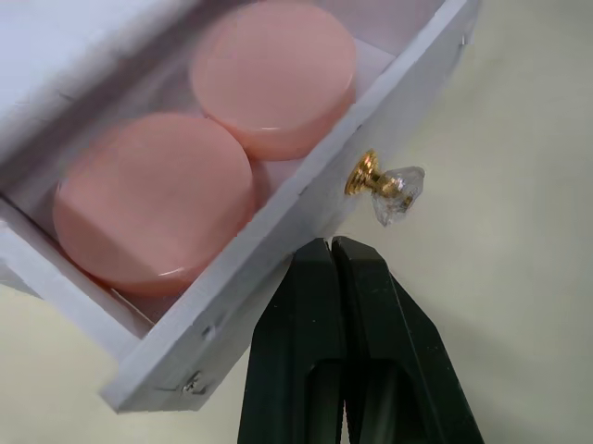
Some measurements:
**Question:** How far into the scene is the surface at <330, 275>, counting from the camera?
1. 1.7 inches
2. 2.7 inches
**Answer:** 2

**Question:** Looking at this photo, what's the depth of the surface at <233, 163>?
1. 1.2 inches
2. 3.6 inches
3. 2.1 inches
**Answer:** 2

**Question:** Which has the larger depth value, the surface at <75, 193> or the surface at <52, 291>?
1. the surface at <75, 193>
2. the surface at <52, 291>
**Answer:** 1

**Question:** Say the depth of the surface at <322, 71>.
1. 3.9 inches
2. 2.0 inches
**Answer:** 1

